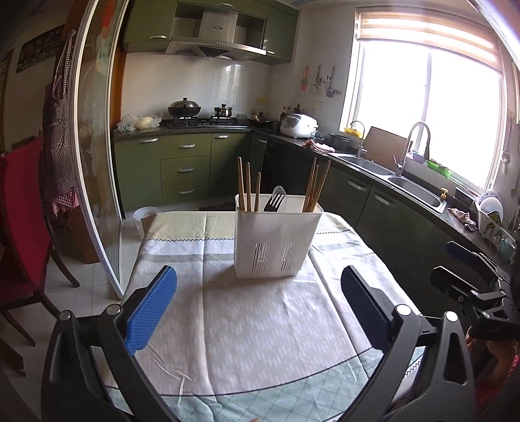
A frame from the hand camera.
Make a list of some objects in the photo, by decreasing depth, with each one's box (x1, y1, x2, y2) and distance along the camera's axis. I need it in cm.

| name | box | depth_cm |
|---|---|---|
| small cooking pot | [214, 104, 232, 118] | 182.5 |
| white rice cooker | [280, 114, 318, 138] | 154.2 |
| small cooking pot | [168, 97, 201, 118] | 152.9 |
| stainless steel sink | [331, 153, 394, 176] | 127.1 |
| wooden cutting board | [363, 126, 407, 171] | 126.1 |
| silver faucet | [393, 121, 431, 177] | 105.7 |
| stainless steel sink | [387, 176, 446, 213] | 100.1 |
| black fork | [264, 186, 286, 212] | 34.6 |
| white plastic utensil holder | [234, 194, 323, 279] | 33.6 |

